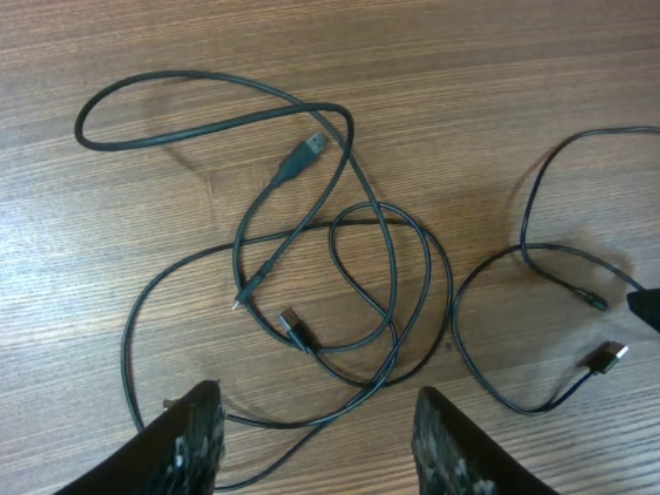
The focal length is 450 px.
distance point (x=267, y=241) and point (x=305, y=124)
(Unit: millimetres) ~90 millimetres
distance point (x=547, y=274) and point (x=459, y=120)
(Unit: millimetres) ~136 millimetres
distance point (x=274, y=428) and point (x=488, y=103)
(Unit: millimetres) ~290 millimetres
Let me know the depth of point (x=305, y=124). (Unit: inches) The camera is 12.9 inches from point (x=305, y=124).
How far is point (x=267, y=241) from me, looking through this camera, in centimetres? It's 31.7 centimetres away.
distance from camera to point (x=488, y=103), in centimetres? Maybe 34.7 centimetres.
